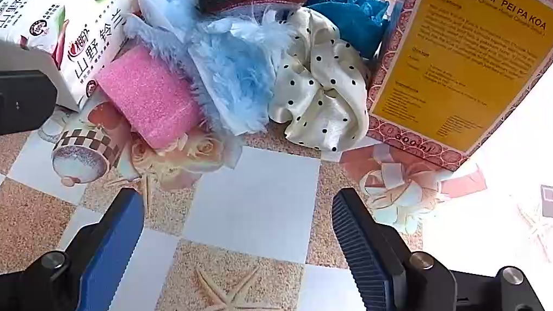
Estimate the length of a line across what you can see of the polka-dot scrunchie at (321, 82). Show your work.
Real size ≈ 4.9 cm
Edges: (277, 74), (366, 95)
Size in the image = √((366 − 277)² + (95 − 74)²) = 91 px
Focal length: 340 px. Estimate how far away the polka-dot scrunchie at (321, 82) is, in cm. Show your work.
Depth = focal length × real size ÷ size in the image = 340 × 4.9 ÷ 91 = 18.3 cm
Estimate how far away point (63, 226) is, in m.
0.17
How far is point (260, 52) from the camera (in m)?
0.18
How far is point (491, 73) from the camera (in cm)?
12.0
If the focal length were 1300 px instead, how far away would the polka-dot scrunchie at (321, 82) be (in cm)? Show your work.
Depth = focal length × real size ÷ size in the image = 1300 × 4.9 ÷ 91 = 70.0 cm
